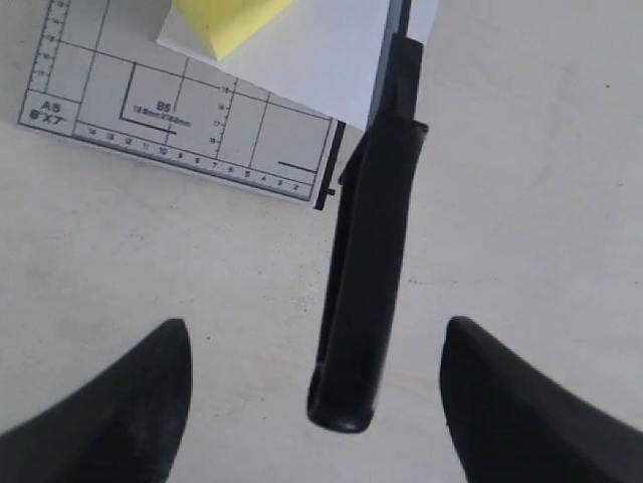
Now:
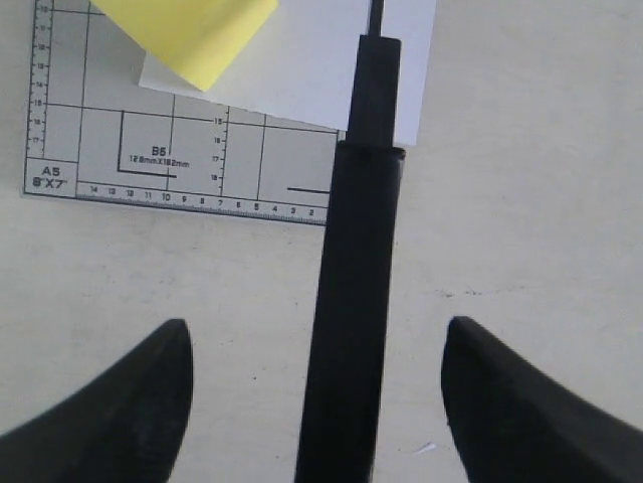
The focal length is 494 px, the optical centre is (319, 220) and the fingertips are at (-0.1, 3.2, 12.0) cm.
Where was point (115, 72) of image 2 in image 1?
[133, 25]
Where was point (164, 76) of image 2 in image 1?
[183, 39]
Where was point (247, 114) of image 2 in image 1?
[253, 88]
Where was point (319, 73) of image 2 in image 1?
[324, 65]
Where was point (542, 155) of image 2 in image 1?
[489, 166]
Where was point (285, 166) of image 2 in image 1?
[280, 141]
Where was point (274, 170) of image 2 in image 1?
[269, 143]
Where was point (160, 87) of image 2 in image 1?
[176, 47]
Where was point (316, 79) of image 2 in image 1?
[321, 70]
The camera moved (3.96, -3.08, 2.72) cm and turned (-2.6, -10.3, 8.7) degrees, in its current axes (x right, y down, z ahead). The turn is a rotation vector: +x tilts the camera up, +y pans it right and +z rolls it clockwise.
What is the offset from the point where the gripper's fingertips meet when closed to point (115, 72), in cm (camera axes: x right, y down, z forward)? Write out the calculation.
In image 1: (133, 25)
Lens distortion: small
Corrected for the turn = (133, 25) rotated by (2.6, 10.3, -8.7) degrees = (199, 33)
Shift in x = 199 - 115 = 84 px
Pixels from centre = 199 - 319 = -120 px
Depth = (focal length * move right - pixels from centre * move ahead) / shift = (494 * 3.96 - (-120) * 2.72) / 84 = (1956.24 - (-326.4)) / 84 = 2282.64 / 84 = 27.2 cm
Right of the camera = (x - centre x) * depth / focal length = (115 - 319) * 27.2 / 494 = -11.2 cm
Down from the camera = (y - centre y) * depth / focal length = (72 - 220) * 27.2 / 494 = -8.1 cm
From the fingertips = (right, down, depth) - fingertips = (-11.2, -8.1, 27.2) - (-0.1, 3.2, 12.0) = (-11.1, -11.3, 15.2) cm
Between the fingers? no
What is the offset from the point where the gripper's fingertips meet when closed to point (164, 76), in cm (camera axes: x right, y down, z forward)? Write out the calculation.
In image 1: (183, 39)
Lens distortion: small
Corrected for the turn = (183, 39) rotated by (2.6, 10.3, -8.7) degrees = (247, 36)
Shift in x = 247 - 164 = 83 px
Pixels from centre = 247 - 319 = -72 px
Depth = (focal length * move right - pixels from centre * move ahead) / shift = (494 * 3.96 - (-72) * 2.72) / 83 = (1956.24 - (-195.84)) / 83 = 2152.08 / 83 = 25.9 cm
Right of the camera = (x - centre x) * depth / focal length = (164 - 319) * 25.9 / 494 = -8.1 cm
Down from the camera = (y - centre y) * depth / focal length = (76 - 220) * 25.9 / 494 = -7.5 cm
From the fingertips = (right, down, depth) - fingertips = (-8.1, -7.5, 25.9) - (-0.1, 3.2, 12.0) = (-8.0, -10.7, 13.9) cm
Between the fingers? no
